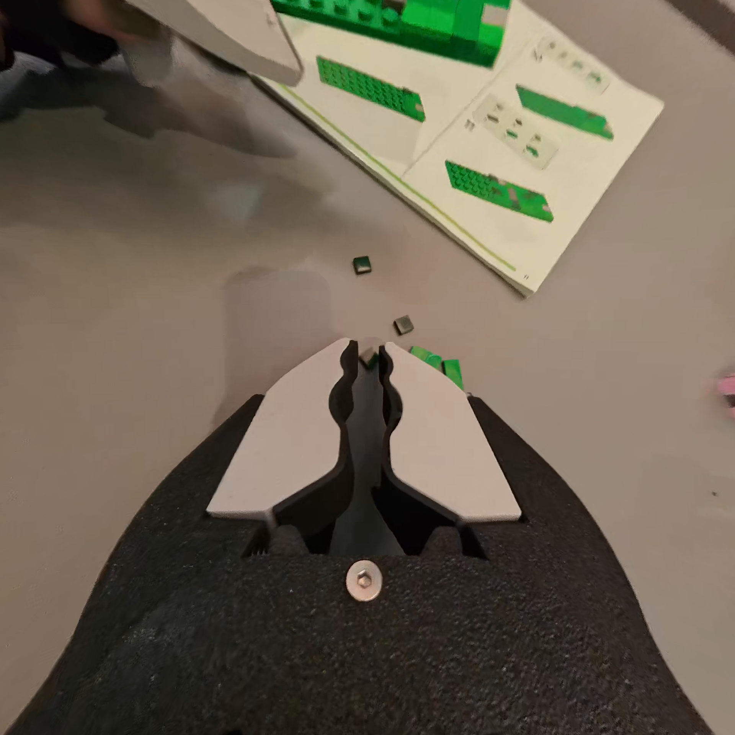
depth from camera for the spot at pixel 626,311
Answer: approx. 7.0in
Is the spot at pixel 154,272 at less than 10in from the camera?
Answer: yes
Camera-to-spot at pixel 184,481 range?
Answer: approx. 2.7in
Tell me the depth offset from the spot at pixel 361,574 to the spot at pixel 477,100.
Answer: approx. 5.4in
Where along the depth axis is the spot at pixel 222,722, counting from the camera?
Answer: approx. 1.4in
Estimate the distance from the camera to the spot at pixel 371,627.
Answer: approx. 1.8in
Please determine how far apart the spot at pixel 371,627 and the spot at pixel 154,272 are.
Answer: approx. 6.5in
